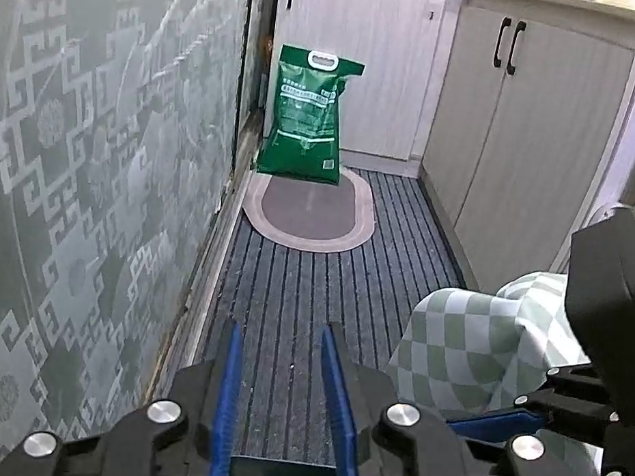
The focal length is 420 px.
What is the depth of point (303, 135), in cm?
128.8
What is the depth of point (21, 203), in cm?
19.3
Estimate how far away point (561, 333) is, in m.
0.242
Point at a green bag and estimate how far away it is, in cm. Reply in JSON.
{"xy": [302, 145], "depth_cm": 129.5}
